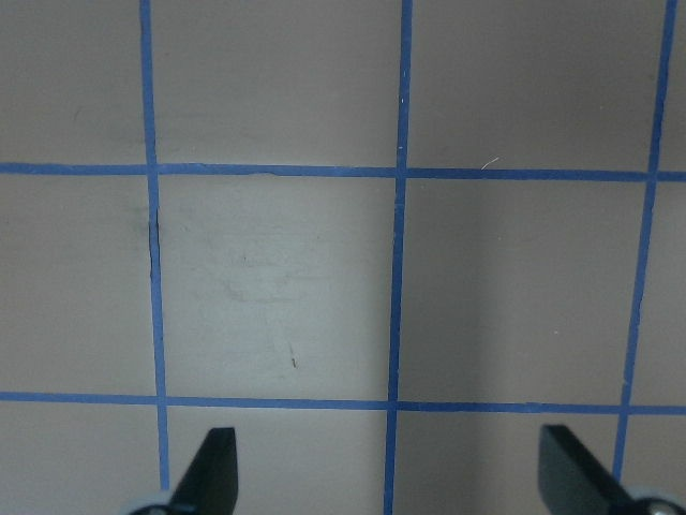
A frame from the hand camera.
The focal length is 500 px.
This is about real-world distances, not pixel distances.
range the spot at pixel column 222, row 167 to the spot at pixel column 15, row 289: 248 mm
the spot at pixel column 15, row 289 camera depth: 502 mm
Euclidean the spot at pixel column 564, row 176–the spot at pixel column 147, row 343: 449 mm
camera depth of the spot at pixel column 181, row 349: 511 mm
